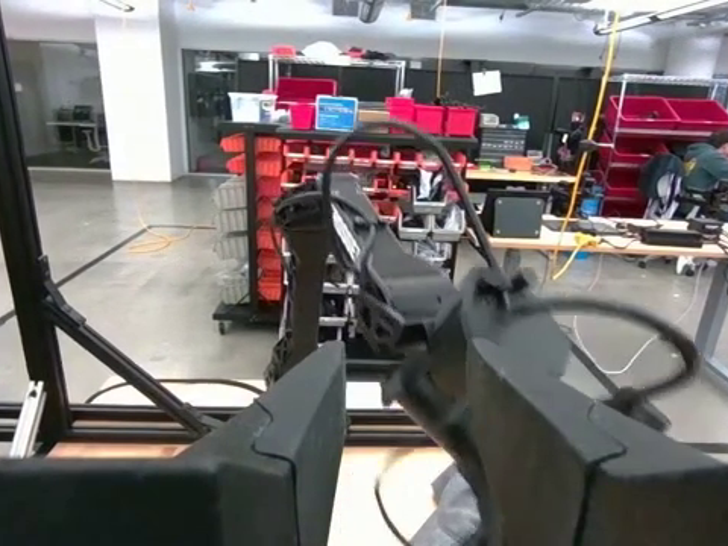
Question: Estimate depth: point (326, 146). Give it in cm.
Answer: 251.2 cm or so.

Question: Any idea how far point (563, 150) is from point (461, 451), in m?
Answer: About 5.595 m.

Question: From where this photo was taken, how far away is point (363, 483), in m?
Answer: 0.704 m, roughly.

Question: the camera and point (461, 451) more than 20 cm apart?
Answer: Yes.

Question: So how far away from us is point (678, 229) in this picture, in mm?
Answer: Somewhere near 2628 mm.

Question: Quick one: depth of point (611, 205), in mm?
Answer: Looks like 5141 mm.

